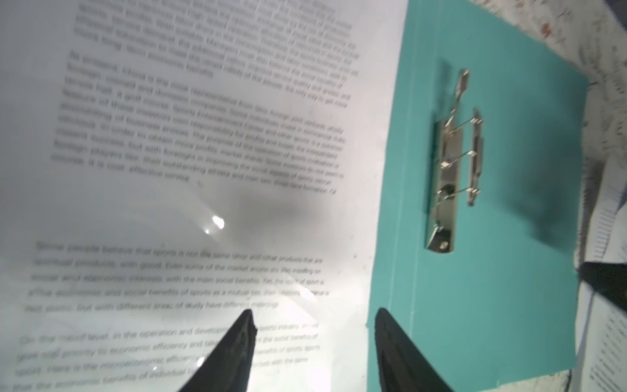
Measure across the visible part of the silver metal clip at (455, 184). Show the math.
Real size ≈ 14.2 cm
Edge pixels: (450, 252), (465, 69)
Apparent size = √((465 − 450)² + (252 − 69)²) = 184 px
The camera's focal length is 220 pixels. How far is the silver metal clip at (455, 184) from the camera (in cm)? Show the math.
Depth = focal length × real size ÷ apparent size = 220 × 14.2 ÷ 184 = 17.0 cm
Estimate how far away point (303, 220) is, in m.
0.139
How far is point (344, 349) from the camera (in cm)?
14.8
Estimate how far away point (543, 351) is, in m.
0.223
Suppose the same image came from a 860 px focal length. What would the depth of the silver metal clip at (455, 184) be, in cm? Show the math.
Depth = focal length × real size ÷ apparent size = 860 × 14.2 ÷ 184 = 66.4 cm
